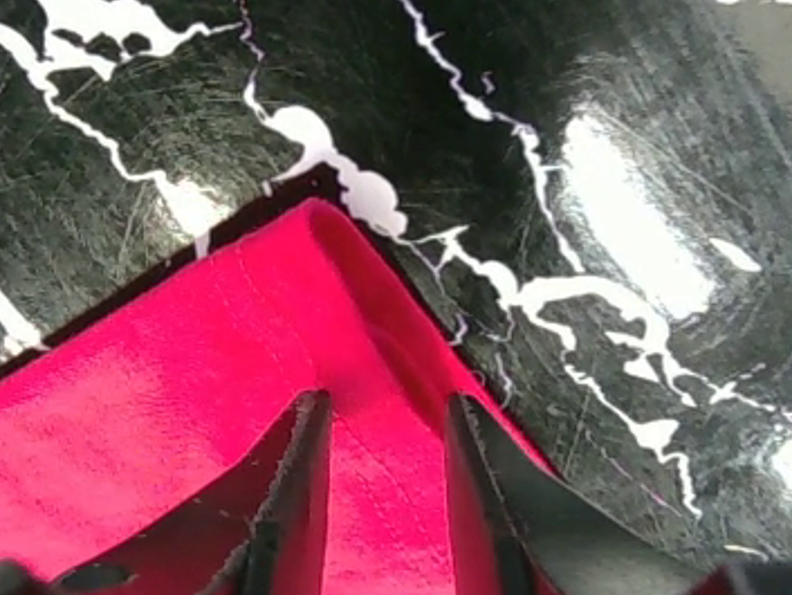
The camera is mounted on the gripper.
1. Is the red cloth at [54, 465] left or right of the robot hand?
left
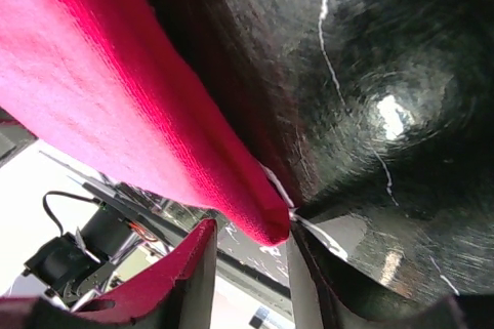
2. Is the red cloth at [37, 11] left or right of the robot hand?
left
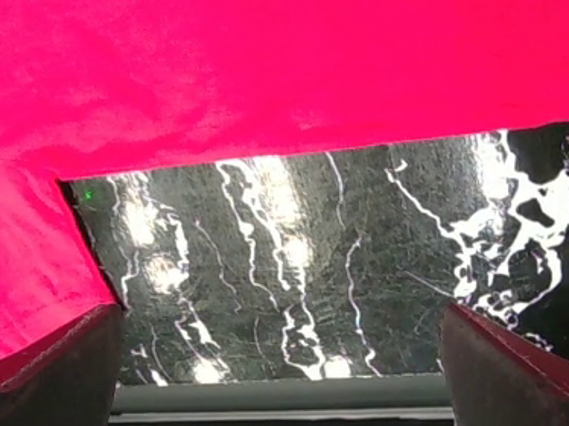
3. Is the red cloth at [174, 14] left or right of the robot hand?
left
